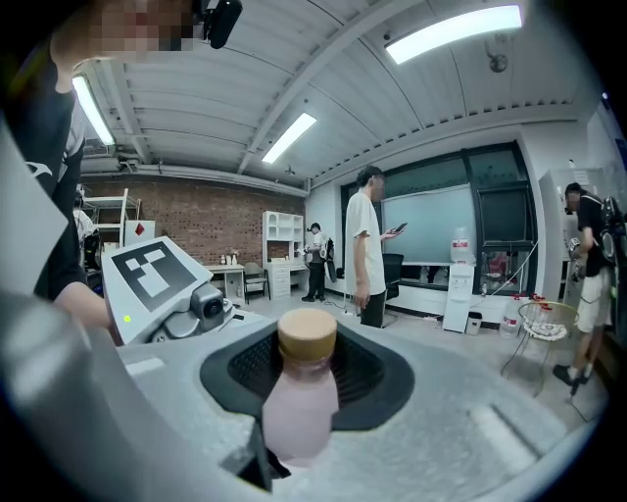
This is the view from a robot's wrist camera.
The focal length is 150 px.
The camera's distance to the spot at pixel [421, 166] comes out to 203 centimeters.
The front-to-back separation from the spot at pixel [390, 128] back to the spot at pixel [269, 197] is 168 centimeters.
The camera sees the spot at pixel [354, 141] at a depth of 215 centimeters.
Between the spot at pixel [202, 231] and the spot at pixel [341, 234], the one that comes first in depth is the spot at pixel [202, 231].
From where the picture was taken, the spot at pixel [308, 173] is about 331 centimeters away.
